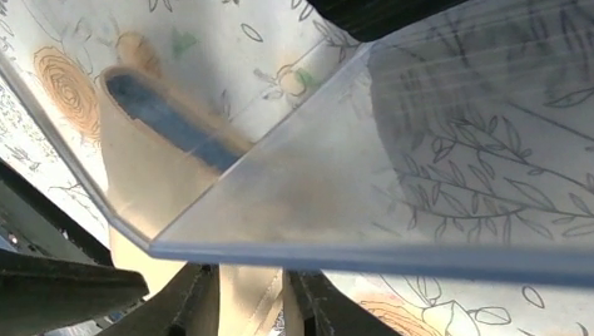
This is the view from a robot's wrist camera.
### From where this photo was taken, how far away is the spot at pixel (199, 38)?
Depth: 13.4 centimetres.

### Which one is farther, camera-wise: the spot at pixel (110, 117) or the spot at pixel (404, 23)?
The spot at pixel (110, 117) sits farther back.

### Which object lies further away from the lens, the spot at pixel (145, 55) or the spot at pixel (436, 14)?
The spot at pixel (145, 55) is further away.

